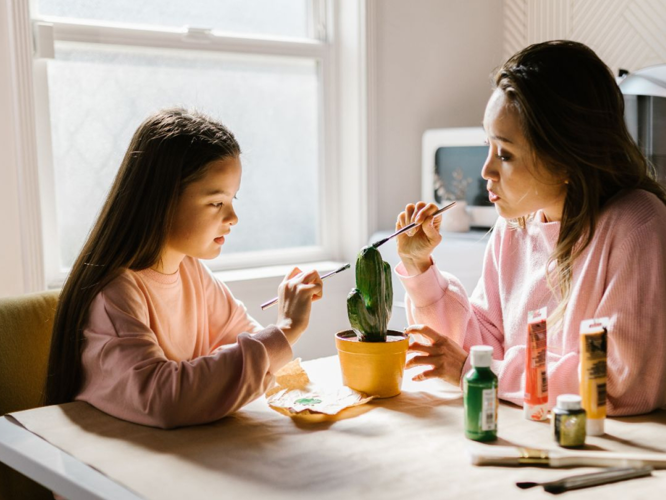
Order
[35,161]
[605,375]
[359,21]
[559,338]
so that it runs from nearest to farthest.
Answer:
1. [605,375]
2. [559,338]
3. [35,161]
4. [359,21]

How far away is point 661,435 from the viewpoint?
39.0 inches

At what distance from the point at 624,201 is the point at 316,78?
1.77m

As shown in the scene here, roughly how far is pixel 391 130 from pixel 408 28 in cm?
37

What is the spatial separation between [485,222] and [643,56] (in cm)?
75

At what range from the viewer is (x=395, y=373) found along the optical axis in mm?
1209

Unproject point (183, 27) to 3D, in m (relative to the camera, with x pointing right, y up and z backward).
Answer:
(-0.46, 0.69, -2.47)

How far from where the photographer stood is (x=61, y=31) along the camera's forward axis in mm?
2218

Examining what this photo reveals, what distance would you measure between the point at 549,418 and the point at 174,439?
0.50 m

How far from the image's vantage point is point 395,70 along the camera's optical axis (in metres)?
2.76

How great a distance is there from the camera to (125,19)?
238 cm

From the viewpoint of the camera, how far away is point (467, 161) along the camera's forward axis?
257 centimetres

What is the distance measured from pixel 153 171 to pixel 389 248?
1363 millimetres

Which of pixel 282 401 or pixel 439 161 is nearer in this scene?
pixel 282 401

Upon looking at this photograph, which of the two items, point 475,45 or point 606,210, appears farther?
point 475,45

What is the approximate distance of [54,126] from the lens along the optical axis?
2.26m

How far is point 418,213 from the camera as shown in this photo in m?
1.36

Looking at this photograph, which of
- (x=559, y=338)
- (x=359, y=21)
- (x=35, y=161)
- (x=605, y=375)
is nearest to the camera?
(x=605, y=375)

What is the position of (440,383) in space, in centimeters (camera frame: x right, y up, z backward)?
(18, -22, -129)

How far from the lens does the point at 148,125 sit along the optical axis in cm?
132

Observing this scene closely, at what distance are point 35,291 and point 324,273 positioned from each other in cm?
92

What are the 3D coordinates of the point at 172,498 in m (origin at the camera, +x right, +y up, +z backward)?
(-0.17, -0.26, -0.84)

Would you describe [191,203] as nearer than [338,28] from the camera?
Yes
